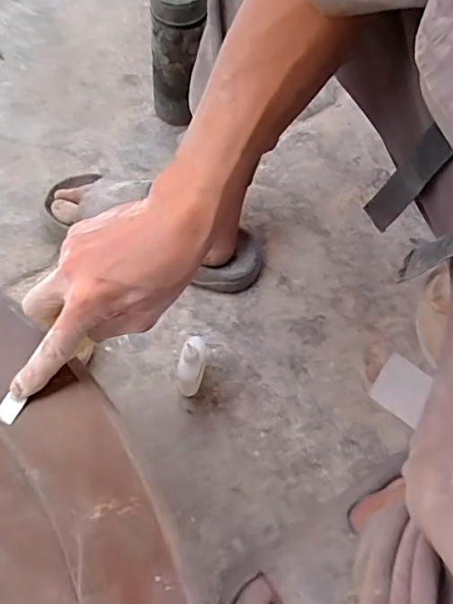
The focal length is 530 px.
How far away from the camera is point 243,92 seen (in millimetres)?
339

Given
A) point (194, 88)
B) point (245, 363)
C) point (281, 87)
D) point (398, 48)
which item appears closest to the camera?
point (281, 87)

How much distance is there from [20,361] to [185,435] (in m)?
0.271

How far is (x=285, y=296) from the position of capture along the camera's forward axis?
0.690 m

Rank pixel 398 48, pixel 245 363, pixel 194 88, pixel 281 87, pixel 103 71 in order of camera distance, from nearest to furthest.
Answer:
pixel 281 87 → pixel 398 48 → pixel 194 88 → pixel 245 363 → pixel 103 71

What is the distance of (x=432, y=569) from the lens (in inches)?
8.70

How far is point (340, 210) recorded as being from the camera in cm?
73.8

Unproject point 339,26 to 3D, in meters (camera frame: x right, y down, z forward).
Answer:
(0.076, -0.185, 0.325)

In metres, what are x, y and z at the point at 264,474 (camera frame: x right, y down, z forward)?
(0.044, 0.183, 0.608)

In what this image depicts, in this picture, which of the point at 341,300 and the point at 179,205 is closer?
the point at 179,205

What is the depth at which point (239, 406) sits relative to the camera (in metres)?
0.634

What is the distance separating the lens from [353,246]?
2.374ft

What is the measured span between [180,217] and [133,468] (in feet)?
0.576

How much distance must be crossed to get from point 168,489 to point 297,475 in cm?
14.3

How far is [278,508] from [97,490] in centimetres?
28.0

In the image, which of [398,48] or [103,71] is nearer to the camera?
[398,48]

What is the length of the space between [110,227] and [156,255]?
0.043 metres

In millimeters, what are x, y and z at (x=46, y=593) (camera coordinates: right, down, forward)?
(-109, 173, 352)

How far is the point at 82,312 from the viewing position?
1.133ft

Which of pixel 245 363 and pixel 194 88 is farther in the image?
pixel 245 363

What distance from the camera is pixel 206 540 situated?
58.6 centimetres

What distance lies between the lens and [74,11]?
0.878 m

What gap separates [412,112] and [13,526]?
1.399ft
